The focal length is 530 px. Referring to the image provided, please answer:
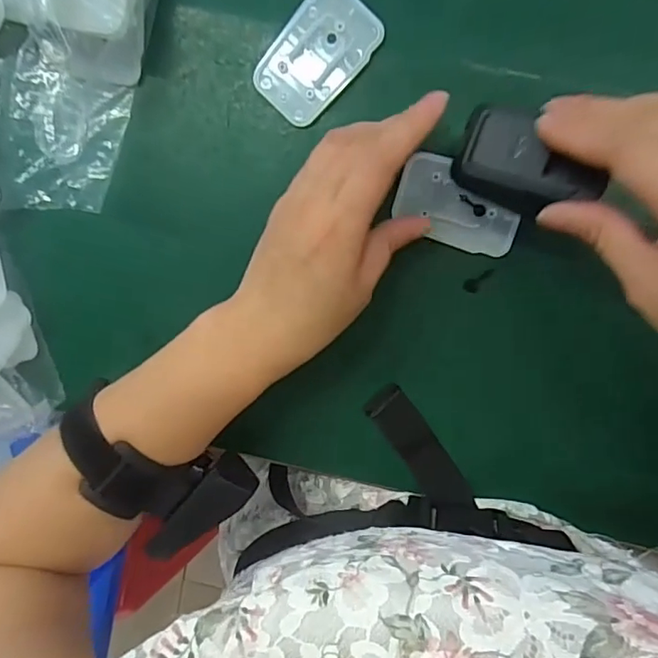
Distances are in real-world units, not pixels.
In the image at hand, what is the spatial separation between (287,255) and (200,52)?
14.0cm

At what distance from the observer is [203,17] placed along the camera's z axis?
303mm

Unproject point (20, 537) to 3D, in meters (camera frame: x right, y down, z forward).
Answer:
(-0.149, 0.101, 0.255)

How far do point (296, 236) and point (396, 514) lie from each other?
6.91 inches

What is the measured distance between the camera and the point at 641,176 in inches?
7.59

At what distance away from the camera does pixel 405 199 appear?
302mm

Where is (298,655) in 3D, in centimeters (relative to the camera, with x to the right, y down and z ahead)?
(-1.0, 11.2, 17.7)

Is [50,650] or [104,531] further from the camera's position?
[104,531]

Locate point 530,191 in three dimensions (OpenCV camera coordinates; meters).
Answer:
(0.091, -0.062, 0.243)

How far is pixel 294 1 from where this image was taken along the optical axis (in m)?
0.29

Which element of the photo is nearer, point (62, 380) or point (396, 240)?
point (396, 240)

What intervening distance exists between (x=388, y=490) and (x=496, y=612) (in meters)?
0.15

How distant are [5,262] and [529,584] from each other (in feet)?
1.05

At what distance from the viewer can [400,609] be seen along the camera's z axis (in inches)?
7.01

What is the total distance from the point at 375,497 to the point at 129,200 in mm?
233

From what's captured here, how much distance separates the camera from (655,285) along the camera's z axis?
0.674ft

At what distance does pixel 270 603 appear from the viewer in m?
0.18

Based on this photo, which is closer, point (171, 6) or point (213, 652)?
point (213, 652)

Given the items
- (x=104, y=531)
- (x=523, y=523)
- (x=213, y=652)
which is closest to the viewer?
(x=213, y=652)

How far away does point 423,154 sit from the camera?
29.9 centimetres

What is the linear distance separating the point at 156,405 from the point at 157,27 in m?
0.21

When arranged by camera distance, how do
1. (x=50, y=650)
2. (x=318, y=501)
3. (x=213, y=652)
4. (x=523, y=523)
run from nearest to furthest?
(x=213, y=652) → (x=50, y=650) → (x=523, y=523) → (x=318, y=501)

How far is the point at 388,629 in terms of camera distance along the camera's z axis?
6.94 inches
